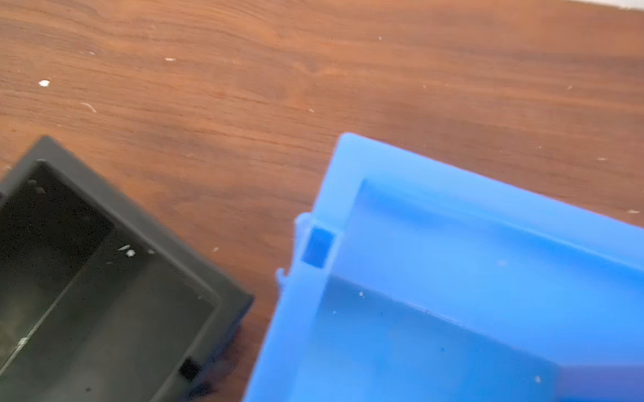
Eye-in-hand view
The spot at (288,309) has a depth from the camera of 105 mm.
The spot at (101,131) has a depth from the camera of 240 mm.
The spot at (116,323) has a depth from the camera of 191 mm.
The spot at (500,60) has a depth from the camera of 296 mm.
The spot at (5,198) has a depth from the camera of 138 mm.
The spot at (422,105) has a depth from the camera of 275 mm.
